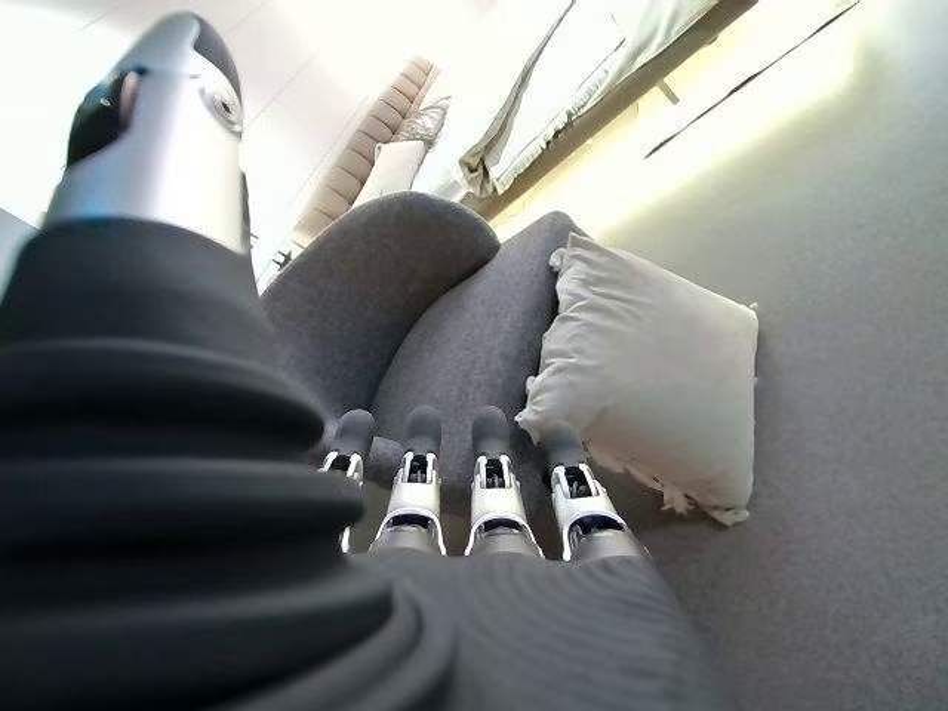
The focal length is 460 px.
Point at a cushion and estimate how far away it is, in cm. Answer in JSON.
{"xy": [646, 359], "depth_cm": 68.5}
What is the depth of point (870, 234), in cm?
77.9
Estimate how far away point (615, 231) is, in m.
1.382
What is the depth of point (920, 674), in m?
0.480
